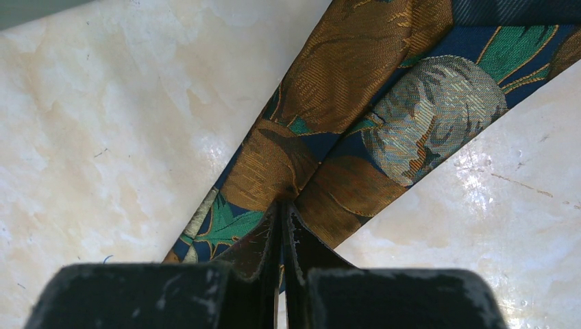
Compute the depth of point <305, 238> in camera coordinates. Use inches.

Its depth is about 3.8 in.

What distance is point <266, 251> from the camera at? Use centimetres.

Close to 8.5 cm.

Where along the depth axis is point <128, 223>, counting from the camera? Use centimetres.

Point <128, 223> sits about 18.5 cm away.

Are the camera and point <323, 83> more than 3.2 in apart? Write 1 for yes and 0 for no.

1

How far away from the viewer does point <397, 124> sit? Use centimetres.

That's 11.8 cm.

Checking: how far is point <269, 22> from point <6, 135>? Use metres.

About 0.181 m apart.

